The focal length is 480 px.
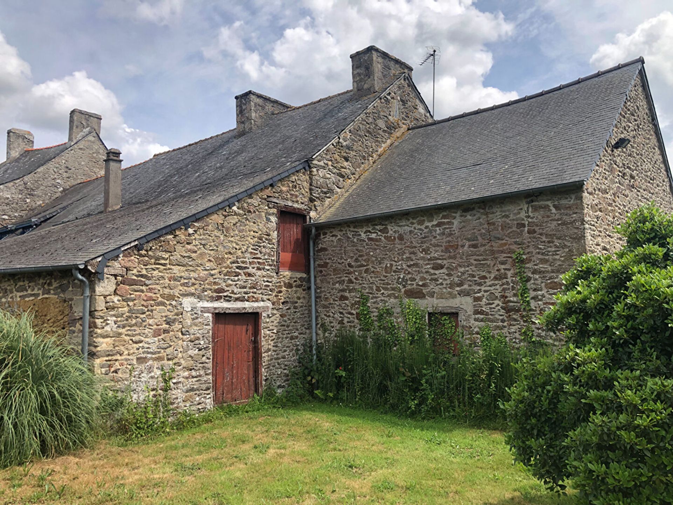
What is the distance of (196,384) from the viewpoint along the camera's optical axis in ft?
27.7

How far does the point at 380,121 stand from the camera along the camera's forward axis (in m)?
13.2

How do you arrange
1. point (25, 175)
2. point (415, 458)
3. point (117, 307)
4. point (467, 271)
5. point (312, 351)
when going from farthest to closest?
1. point (25, 175)
2. point (312, 351)
3. point (467, 271)
4. point (117, 307)
5. point (415, 458)

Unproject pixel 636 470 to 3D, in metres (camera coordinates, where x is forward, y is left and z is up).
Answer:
(3.30, -2.06, -1.49)

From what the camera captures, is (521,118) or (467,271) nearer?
(467,271)

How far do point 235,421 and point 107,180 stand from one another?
830cm

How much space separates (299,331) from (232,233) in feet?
9.07

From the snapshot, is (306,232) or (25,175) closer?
(306,232)

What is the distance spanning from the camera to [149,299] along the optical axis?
25.6 ft

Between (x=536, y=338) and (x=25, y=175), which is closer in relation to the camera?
(x=536, y=338)

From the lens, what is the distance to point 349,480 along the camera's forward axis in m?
5.49

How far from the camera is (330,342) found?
416 inches

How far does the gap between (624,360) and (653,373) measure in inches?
9.1

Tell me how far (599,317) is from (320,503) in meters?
3.23

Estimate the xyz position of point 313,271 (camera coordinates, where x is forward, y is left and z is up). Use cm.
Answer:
(1084, 53, -43)

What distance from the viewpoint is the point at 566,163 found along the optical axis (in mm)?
8320

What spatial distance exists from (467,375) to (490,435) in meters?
1.13

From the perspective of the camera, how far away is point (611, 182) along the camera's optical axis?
29.3 feet

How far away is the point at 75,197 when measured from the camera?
18.0 meters

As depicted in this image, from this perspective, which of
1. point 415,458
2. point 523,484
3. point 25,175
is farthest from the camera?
point 25,175

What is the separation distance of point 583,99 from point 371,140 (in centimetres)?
507

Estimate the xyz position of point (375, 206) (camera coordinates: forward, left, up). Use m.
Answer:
(10.12, -0.83, 0.96)

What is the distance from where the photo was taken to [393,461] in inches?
240
